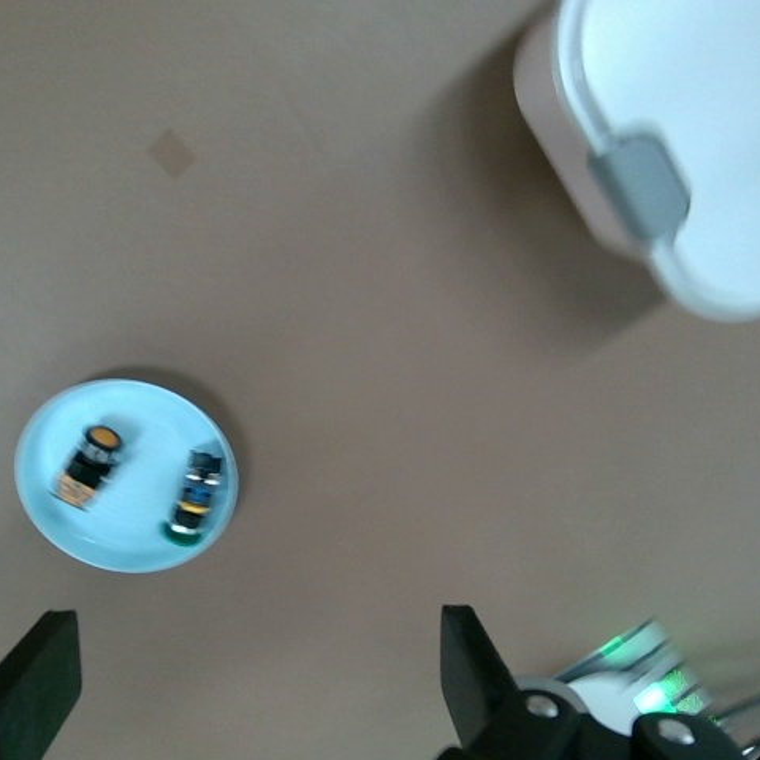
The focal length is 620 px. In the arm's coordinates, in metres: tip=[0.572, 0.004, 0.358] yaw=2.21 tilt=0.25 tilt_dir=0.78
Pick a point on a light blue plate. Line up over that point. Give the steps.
Light blue plate: at (116, 537)
Going straight down, the gripper lands at: (272, 316)
Error right in the image ≈ -0.151 m
Error up in the image ≈ -0.202 m
Image right, in the arm's axes = (cos(yaw), sin(yaw)) = (cos(2.21), sin(2.21)) = (-0.597, 0.803)
Image up, in the arm's axes = (-sin(yaw), cos(yaw)) = (-0.803, -0.597)
Move = error right * image right + error up * image up = -0.151 * (-0.597, 0.803) + (-0.202) * (-0.803, -0.597) = (0.252, -0.001) m
Goal = tip + move = (0.572, 0.004) + (0.252, -0.001) = (0.824, 0.003) m
Distance to move = sqrt(0.252^2 + (-0.001)^2) = 0.252 m
Lined up before moving (within 0.02 m)? 0.252 >= 0.02, so no
